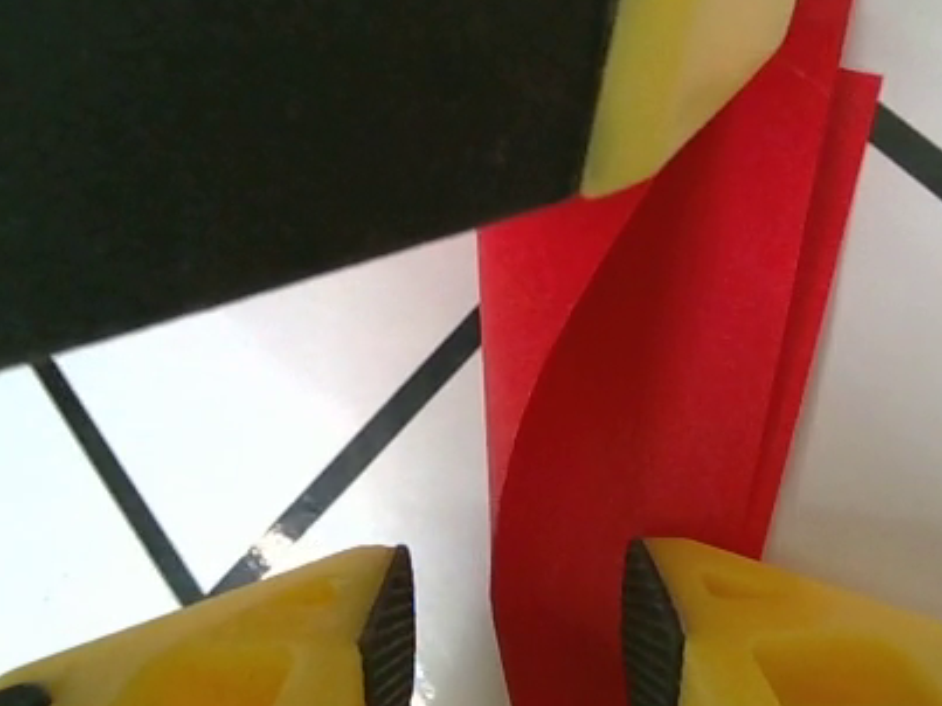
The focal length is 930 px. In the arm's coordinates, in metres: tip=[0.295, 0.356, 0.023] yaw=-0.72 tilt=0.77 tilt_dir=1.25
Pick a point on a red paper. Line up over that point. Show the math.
Red paper: at (653, 312)
Going straight down, the gripper lands at: (549, 581)
Offset right in the picture: about 0.014 m
Offset up in the picture: about 0.028 m
Picture right, in the arm's axes = (cos(yaw), sin(yaw)) = (cos(-0.72), sin(-0.72)) = (0.752, -0.659)
Picture up, in the arm's axes = (-sin(yaw), cos(yaw)) = (0.659, 0.752)
Move = offset right * picture right + offset up * picture up = 0.014 * (0.752, -0.659) + 0.028 * (0.659, 0.752) = (0.029, 0.012) m
New position = tip + move = (0.295, 0.356) + (0.029, 0.012) = (0.324, 0.368) m
Length of the move = sqrt(0.029^2 + 0.012^2) = 0.031 m
Lined up before moving (within 0.02 m)? 0.031 >= 0.02, so no
